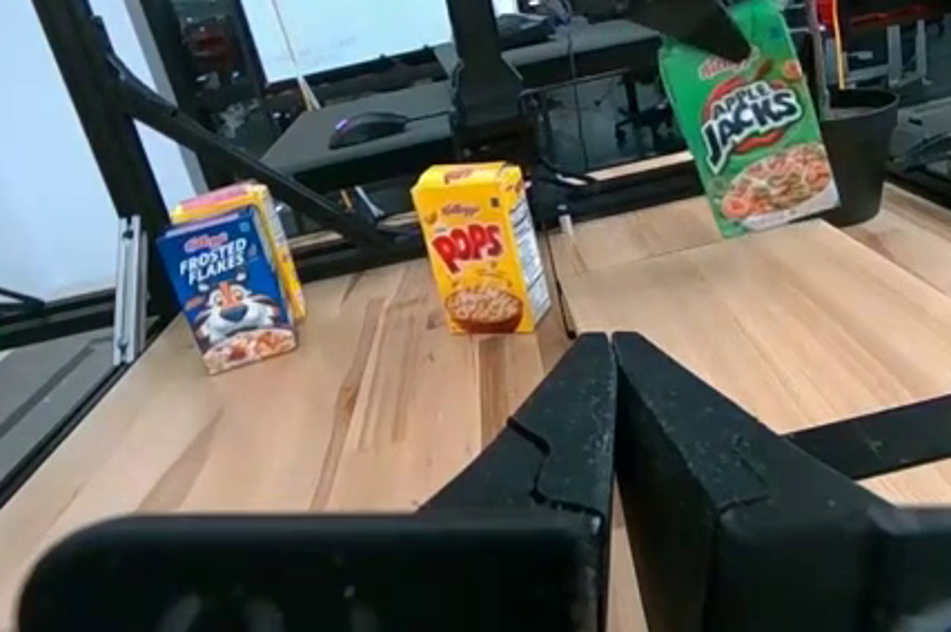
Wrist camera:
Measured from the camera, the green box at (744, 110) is 44.3 centimetres away.
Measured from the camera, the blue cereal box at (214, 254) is 56.8 centimetres away.
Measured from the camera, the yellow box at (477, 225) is 53.3 centimetres away.
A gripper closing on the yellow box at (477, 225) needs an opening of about 8.4 centimetres.
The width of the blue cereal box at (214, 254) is 7.7 centimetres.
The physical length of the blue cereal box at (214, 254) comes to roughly 12.0 centimetres.
